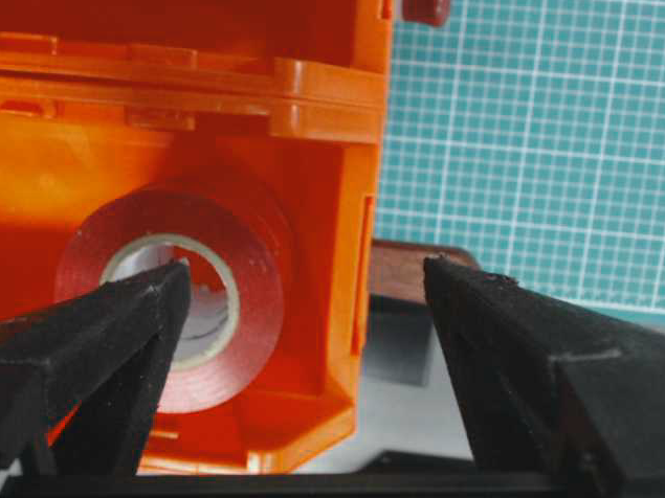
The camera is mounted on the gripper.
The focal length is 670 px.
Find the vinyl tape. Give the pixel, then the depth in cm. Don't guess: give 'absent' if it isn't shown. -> x=255, y=301, 17cm
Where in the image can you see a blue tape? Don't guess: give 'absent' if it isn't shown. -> absent
